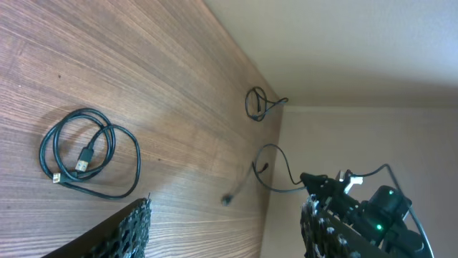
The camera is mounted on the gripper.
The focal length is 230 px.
- How far past the fingertips, in the pointing direction, is the plug @ (86, 153), in meters? Return JSON.
- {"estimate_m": 0.199}
